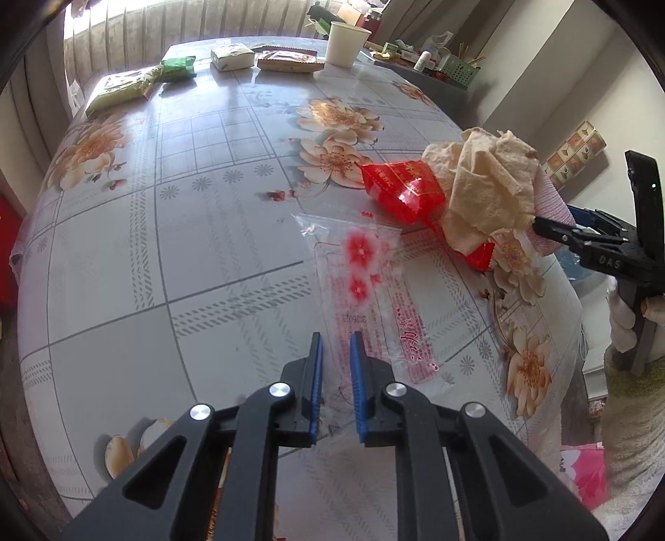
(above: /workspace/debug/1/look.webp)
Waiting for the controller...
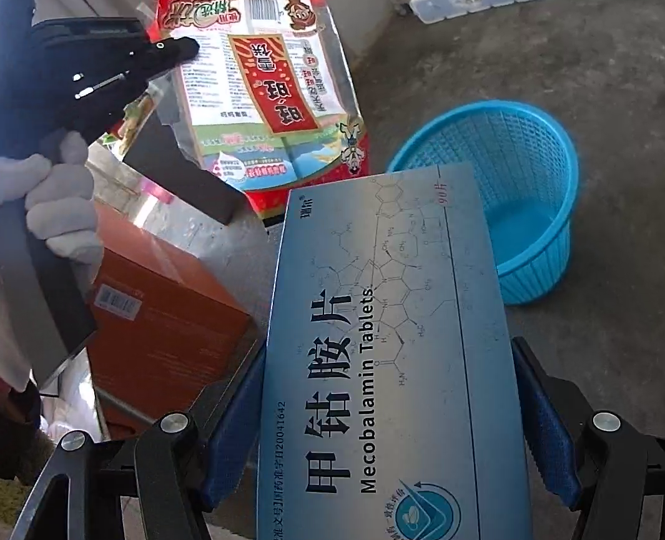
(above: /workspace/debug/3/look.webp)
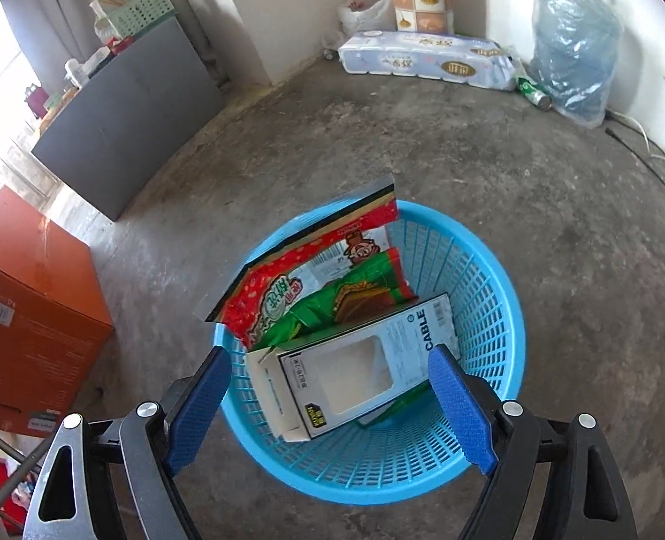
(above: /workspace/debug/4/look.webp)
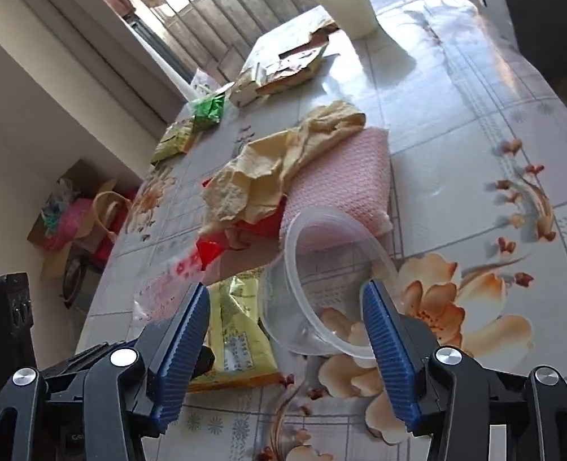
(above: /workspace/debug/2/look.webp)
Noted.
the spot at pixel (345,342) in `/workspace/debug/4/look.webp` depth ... 24.1 cm
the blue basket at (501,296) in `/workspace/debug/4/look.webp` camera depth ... 19.5 cm
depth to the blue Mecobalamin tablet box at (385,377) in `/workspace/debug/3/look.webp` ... 9.6 cm
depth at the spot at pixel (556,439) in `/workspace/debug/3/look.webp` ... 6.7 cm
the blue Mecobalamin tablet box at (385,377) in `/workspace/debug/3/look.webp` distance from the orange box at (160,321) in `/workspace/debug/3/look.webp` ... 77.6 cm
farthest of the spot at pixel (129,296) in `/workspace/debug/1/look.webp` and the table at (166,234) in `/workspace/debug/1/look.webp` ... The table at (166,234) in `/workspace/debug/1/look.webp`
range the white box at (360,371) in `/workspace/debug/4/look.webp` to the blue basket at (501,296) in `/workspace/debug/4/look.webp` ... 13.4 cm
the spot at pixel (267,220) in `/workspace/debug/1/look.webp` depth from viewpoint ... 16.2 cm
